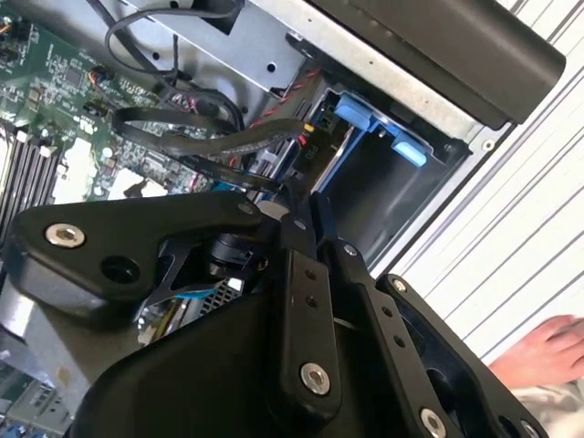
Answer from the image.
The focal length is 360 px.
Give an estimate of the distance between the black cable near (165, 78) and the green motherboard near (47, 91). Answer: 10.2 centimeters
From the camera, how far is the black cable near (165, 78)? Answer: 28.7 centimeters
